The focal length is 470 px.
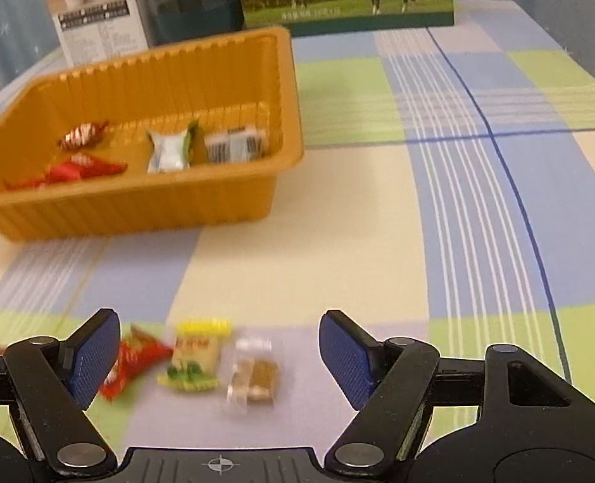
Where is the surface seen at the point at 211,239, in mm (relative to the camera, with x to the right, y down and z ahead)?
(-58, -1, 317)

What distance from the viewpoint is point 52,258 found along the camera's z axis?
319 mm

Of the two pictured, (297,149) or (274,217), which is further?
(274,217)

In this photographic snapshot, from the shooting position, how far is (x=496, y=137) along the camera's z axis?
360mm

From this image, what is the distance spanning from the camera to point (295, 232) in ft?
1.027

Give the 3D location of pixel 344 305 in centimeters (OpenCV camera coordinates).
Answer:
(2.7, 3.6, 26.5)

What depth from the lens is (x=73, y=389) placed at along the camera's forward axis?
8.7 centimetres

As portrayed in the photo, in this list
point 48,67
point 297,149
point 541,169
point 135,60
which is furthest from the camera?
point 48,67

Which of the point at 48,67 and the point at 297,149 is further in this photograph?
the point at 48,67

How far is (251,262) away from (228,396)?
100mm

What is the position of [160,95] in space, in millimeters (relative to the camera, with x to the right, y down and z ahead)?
(-130, -141, 428)

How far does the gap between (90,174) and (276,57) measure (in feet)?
0.602

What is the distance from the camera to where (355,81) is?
0.458 meters

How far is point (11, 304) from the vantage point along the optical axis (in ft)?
0.944

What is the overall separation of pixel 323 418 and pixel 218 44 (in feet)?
1.097

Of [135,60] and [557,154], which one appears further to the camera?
[135,60]

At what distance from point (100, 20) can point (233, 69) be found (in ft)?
0.984

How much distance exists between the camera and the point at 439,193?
323 mm

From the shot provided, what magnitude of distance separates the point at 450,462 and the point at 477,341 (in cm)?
19.2

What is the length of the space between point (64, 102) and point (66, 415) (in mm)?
449

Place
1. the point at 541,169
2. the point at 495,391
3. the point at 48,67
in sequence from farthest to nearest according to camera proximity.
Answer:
the point at 48,67, the point at 541,169, the point at 495,391

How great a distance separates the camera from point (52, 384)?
0.071 meters

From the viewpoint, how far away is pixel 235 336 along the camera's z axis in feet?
0.845
